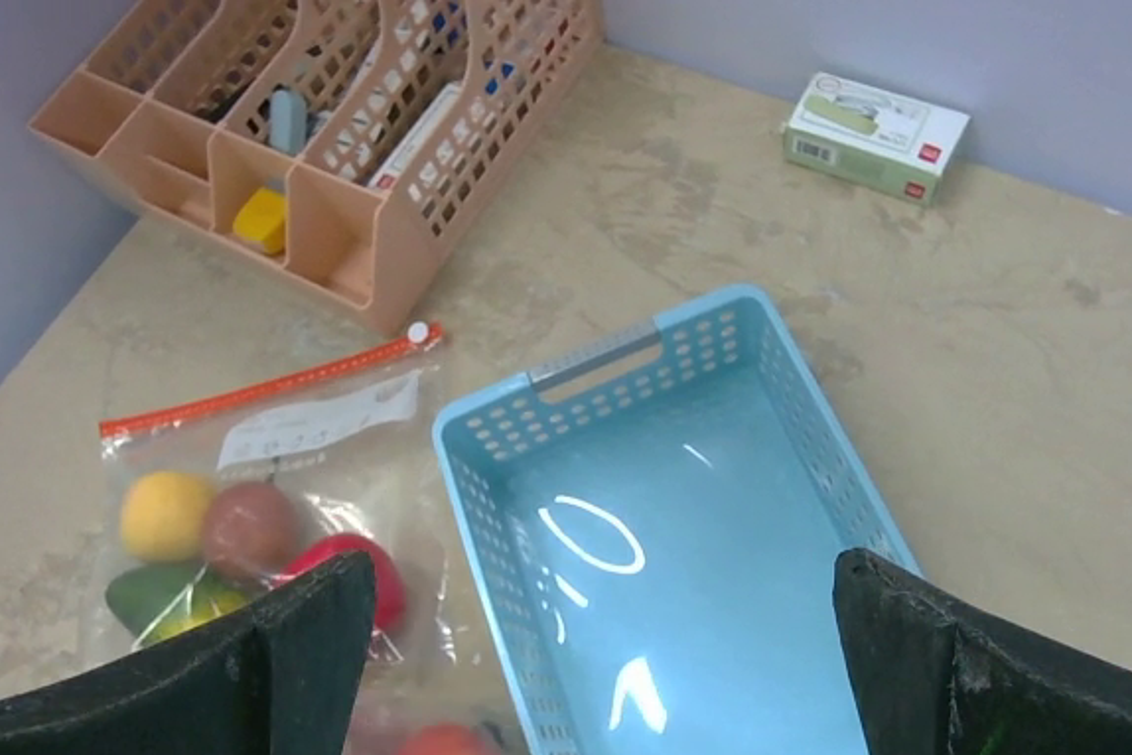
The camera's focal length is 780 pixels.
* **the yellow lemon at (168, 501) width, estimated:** 51 mm.
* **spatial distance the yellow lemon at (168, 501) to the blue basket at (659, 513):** 318 mm.
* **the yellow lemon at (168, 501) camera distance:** 497 mm.
